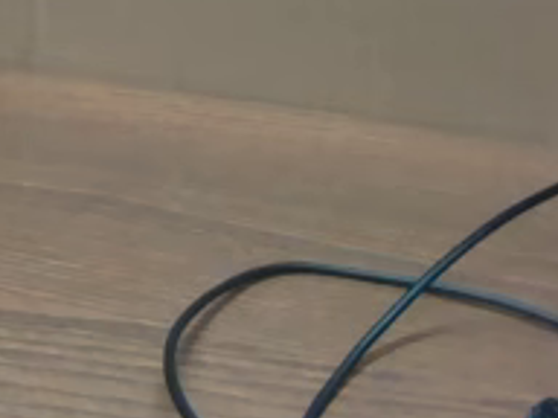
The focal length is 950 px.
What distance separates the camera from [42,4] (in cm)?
60.9

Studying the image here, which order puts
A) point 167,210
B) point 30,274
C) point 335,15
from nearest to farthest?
1. point 30,274
2. point 167,210
3. point 335,15

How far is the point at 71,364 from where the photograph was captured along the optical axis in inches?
15.13

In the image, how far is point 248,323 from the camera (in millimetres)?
429

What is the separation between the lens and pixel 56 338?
397mm

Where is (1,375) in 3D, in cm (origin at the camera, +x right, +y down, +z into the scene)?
(-11.0, 6.7, 37.1)

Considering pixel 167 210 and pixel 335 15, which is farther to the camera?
pixel 335 15

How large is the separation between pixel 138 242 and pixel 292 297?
7.9 cm

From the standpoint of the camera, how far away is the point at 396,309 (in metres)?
0.451

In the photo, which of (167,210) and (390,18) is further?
(390,18)

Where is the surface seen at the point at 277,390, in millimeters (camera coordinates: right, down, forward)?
(-3, 72, 396)

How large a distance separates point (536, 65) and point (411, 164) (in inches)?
4.05

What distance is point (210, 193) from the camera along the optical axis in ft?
1.716

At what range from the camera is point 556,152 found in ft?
2.090

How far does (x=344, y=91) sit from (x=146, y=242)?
0.215 metres

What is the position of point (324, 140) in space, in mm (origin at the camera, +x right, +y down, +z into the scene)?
(25, -43, 604)

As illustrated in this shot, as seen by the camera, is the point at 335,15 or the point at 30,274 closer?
the point at 30,274

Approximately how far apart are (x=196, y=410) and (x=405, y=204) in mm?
212

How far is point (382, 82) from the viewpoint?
62.8cm

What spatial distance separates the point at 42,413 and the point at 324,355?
0.125 m

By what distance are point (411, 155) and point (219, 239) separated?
16.7 cm

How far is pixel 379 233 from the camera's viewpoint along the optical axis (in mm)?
516

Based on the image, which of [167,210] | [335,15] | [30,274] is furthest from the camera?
[335,15]
